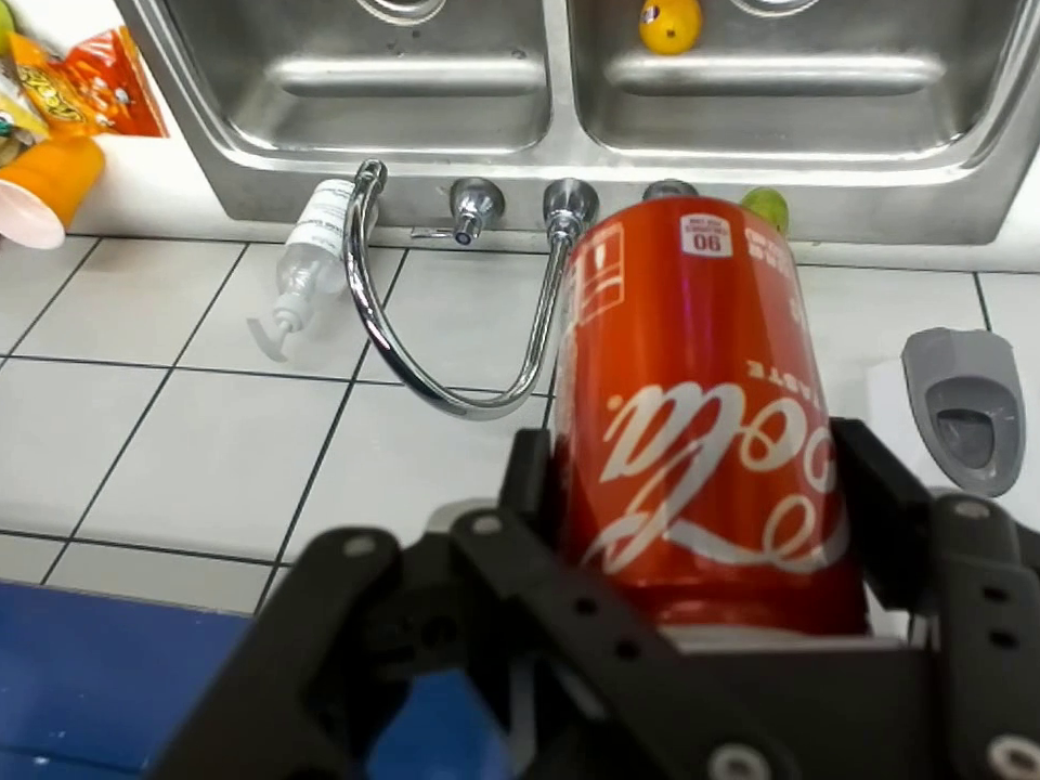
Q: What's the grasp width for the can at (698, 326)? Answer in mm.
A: Approximately 51mm.
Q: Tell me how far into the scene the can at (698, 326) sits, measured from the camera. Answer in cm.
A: Approximately 14.8cm.
